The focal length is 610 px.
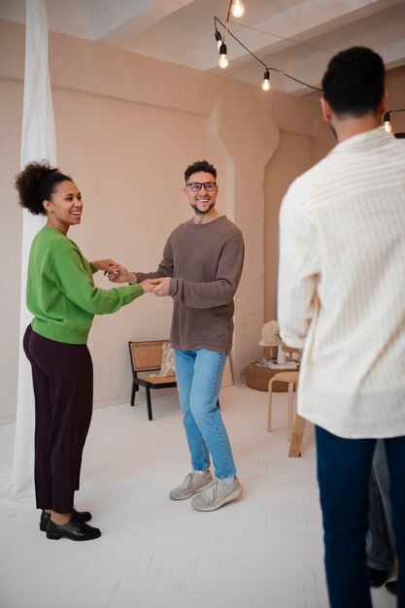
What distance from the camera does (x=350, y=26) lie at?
20.3ft

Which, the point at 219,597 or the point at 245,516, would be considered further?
the point at 245,516

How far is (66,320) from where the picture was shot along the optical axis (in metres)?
2.89

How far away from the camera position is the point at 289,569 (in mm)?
2701

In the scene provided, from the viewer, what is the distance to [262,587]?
256cm

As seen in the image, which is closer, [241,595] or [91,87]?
[241,595]

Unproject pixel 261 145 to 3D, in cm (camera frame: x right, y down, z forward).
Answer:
(69, -184, 712)

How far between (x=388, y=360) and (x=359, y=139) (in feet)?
2.00

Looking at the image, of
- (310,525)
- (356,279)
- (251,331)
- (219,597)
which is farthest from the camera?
(251,331)

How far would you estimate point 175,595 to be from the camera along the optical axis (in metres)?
2.51

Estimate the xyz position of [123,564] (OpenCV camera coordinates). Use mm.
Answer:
(-353, 1171, 2762)

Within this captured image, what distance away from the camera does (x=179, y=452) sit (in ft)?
14.5

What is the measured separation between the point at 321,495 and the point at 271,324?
15.8 ft

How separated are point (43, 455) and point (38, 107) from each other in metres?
1.95

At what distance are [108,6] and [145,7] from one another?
597 mm

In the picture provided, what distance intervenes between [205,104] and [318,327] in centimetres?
523

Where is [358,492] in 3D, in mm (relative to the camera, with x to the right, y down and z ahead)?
(449, 543, 1766)

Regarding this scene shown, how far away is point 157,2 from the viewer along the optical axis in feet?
15.6

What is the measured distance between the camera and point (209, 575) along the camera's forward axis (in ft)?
8.75

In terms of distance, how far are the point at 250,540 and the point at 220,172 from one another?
15.2 ft

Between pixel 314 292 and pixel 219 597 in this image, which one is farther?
pixel 219 597

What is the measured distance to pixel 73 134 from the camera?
5574 millimetres

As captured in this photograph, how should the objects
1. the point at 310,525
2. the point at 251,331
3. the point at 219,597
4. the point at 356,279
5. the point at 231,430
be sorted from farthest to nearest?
the point at 251,331
the point at 231,430
the point at 310,525
the point at 219,597
the point at 356,279
